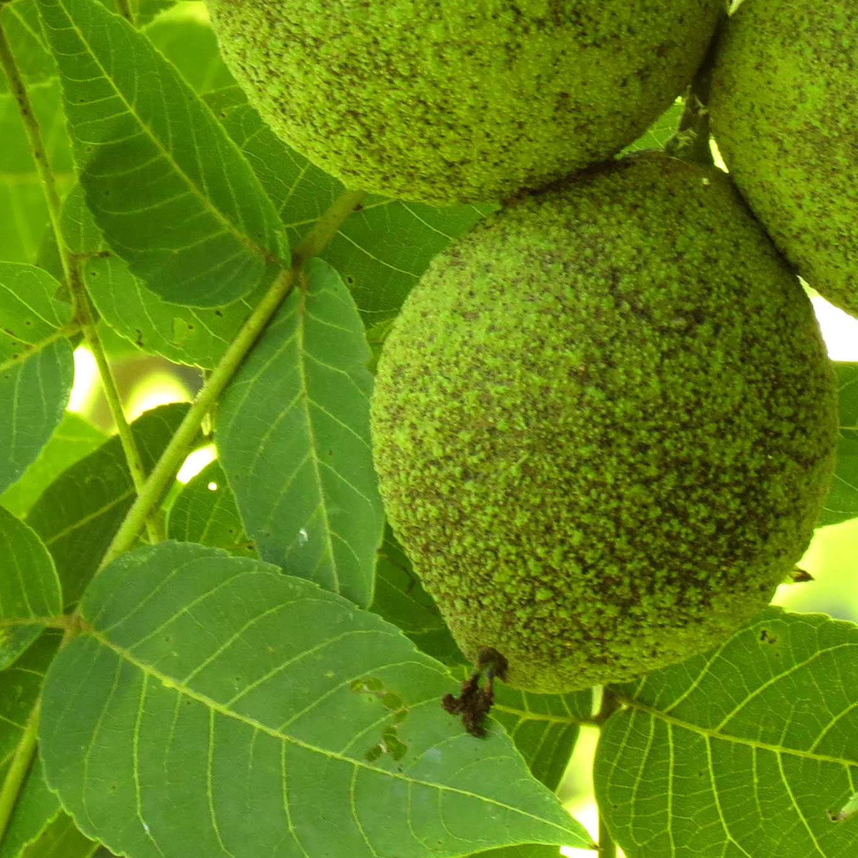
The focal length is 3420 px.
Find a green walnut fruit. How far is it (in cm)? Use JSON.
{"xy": [604, 425], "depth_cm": 32.5}
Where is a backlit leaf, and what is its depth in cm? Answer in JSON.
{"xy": [812, 741], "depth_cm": 35.0}
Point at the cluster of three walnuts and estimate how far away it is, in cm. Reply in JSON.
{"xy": [672, 270], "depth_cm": 33.2}
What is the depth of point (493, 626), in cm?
32.8
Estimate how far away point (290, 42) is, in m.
0.34
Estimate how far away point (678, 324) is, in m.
0.33
